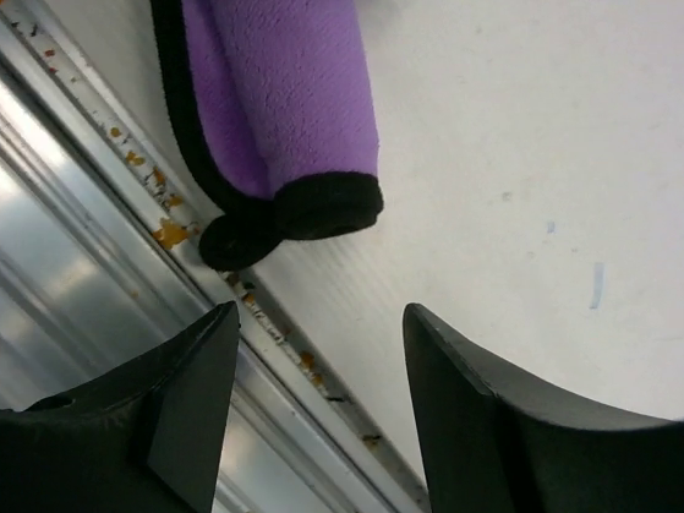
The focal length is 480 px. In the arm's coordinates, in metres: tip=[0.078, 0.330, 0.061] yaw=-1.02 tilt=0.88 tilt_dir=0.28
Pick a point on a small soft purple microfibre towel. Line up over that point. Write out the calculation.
Small soft purple microfibre towel: pixel (288, 85)
Spot straight below the gripper: (283, 295)
Offset right in the image ≈ -0.008 m
Offset up in the image ≈ 0.072 m
Image right, in the arm's axes = (cos(yaw), sin(yaw)) = (cos(-1.02), sin(-1.02)) = (0.523, -0.852)
Image up, in the arm's axes = (-sin(yaw), cos(yaw)) = (0.852, 0.523)
Move = offset right * image right + offset up * image up = -0.008 * (0.523, -0.852) + 0.072 * (0.852, 0.523) = (0.057, 0.044) m
Goal = tip + move = (0.078, 0.330) + (0.057, 0.044) = (0.135, 0.374) m
Distance to move = sqrt(0.057^2 + 0.044^2) = 0.072 m
Lined up before the move (within 0.02 m)? 0.072 >= 0.02, so no
